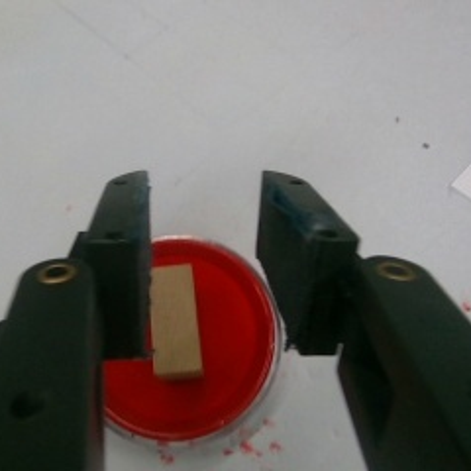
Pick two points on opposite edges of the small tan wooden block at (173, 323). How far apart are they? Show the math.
Physical size ~ 3.6 cm
Endpoints: (168, 268), (179, 377)
Apparent size = sqrt((179 - 168)**2 + (377 - 268)**2) = 110 px
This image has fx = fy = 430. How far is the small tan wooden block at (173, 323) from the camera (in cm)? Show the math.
Depth = focal length * physical size / apparent size = 430 * 3.6 / 110 = 14.1 cm
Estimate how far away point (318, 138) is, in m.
0.20
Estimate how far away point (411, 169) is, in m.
0.19
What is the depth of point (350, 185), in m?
0.19
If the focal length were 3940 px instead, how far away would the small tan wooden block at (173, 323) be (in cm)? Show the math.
Depth = focal length * physical size / apparent size = 3940 * 3.6 / 110 = 128.9 cm
